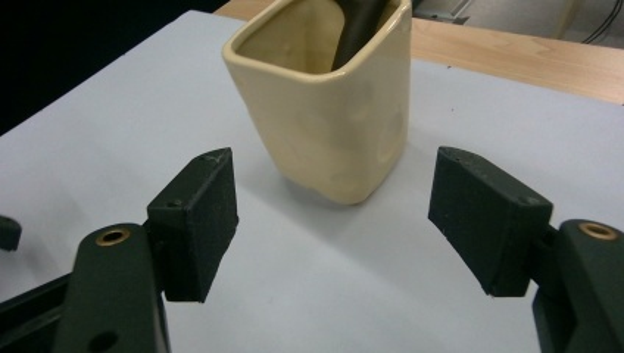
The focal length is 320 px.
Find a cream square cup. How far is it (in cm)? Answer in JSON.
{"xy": [330, 115], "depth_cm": 15.2}
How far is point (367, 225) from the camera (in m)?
0.21
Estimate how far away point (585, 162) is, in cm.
20.7
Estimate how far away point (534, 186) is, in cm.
20.5
